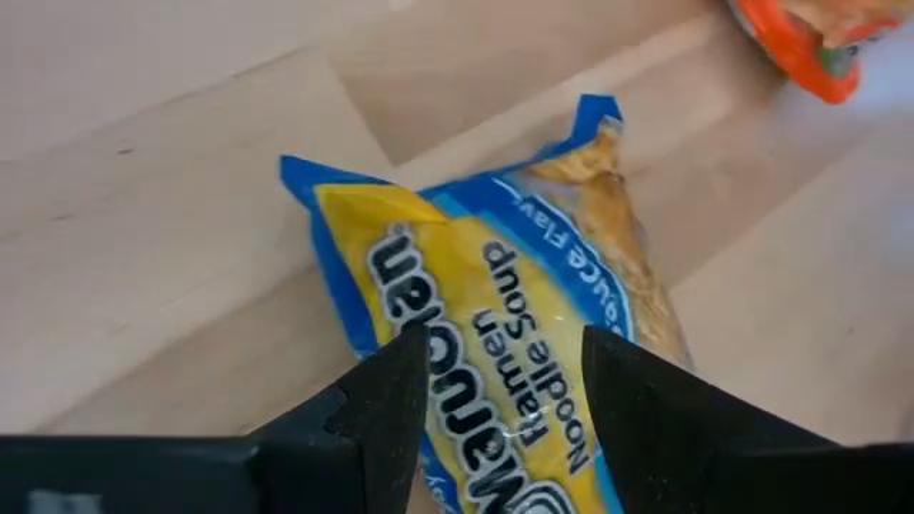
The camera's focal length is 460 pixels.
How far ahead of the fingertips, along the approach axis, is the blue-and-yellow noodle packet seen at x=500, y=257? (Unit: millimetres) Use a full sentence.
The approach depth from the fingertips to the blue-and-yellow noodle packet seen at x=500, y=257 is about 23mm.
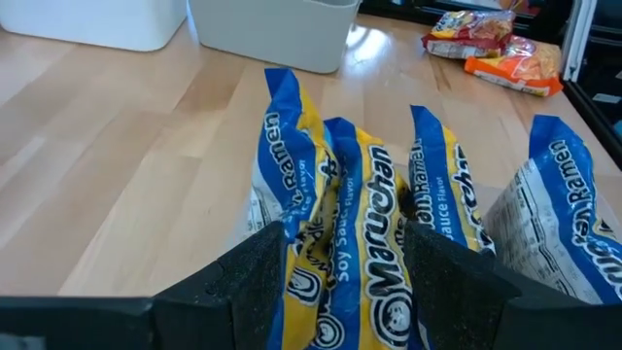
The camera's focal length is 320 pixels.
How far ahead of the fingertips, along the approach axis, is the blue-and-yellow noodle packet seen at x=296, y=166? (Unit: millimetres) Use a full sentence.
The approach depth from the fingertips to the blue-and-yellow noodle packet seen at x=296, y=166 is about 36mm.
